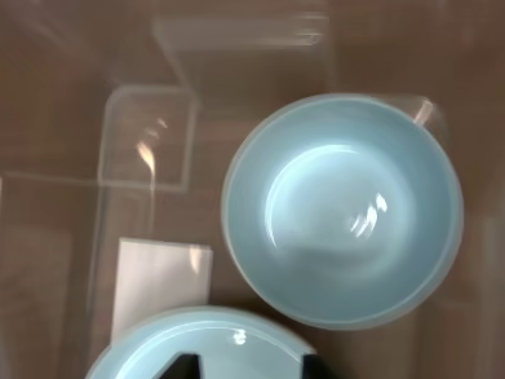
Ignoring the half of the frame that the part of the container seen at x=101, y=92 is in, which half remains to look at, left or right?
Right.

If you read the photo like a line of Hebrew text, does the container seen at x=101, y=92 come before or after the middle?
After.

